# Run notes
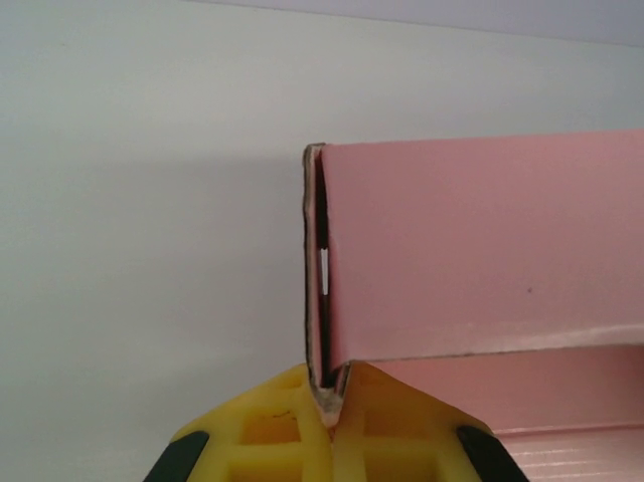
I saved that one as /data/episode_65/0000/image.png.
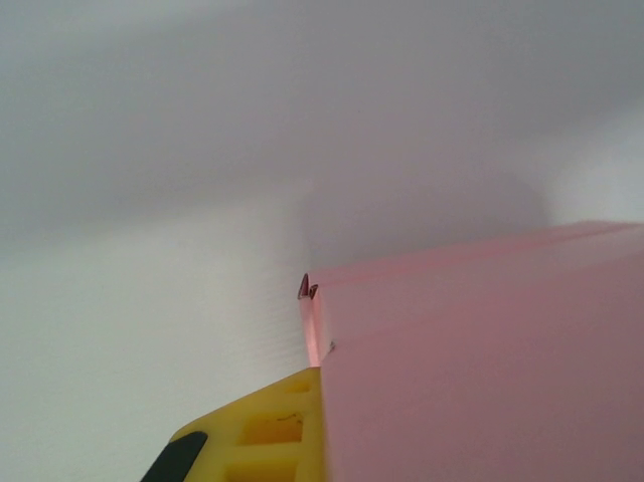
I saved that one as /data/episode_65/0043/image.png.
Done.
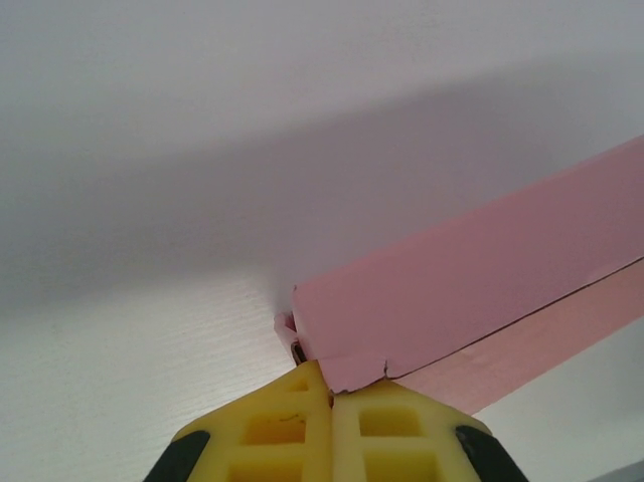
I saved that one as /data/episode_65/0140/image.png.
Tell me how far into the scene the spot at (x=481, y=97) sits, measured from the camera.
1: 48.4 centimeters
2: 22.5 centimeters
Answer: 2
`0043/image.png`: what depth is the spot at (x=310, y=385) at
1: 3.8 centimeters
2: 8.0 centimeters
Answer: 2
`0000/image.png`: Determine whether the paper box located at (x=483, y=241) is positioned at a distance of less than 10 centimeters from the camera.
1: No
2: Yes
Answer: 2
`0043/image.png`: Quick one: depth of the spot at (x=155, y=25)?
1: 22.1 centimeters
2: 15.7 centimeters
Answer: 1
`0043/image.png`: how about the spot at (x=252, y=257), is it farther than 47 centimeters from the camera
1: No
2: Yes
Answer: 1
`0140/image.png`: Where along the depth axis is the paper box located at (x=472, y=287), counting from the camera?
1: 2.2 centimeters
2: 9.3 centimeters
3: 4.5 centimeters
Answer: 2
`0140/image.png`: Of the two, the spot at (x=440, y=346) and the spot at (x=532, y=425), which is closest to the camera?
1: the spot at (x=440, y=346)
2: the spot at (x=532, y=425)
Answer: 1
